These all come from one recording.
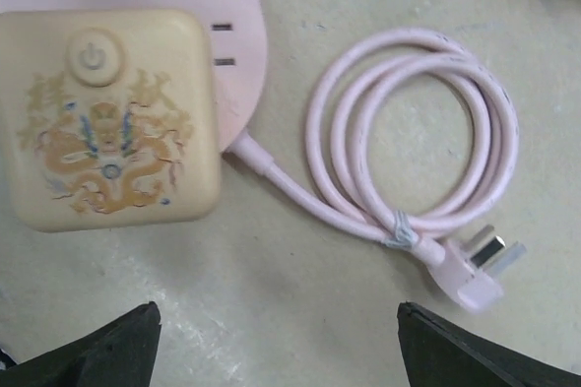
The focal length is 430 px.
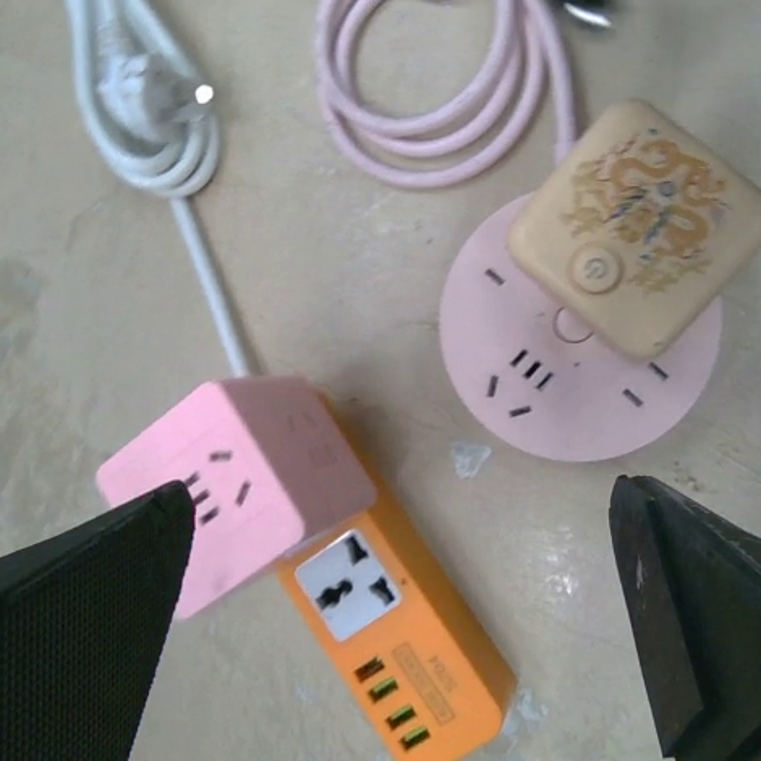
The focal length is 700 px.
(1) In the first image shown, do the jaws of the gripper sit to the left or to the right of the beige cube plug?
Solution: Right
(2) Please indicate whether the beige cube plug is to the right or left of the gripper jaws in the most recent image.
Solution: Right
